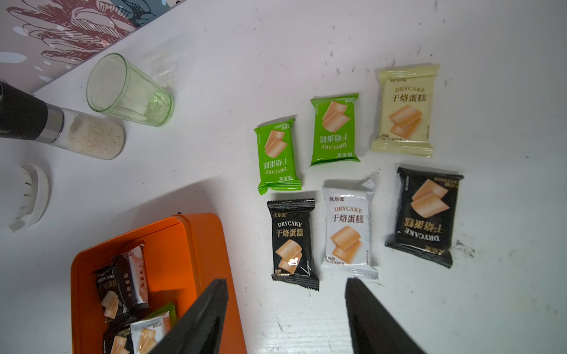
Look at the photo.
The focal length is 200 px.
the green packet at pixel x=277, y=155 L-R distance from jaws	Left: 0.9 centimetres.
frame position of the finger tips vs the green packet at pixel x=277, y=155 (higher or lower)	Lower.
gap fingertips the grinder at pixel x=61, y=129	35.9 centimetres.
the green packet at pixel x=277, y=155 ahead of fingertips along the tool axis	15.7 centimetres.
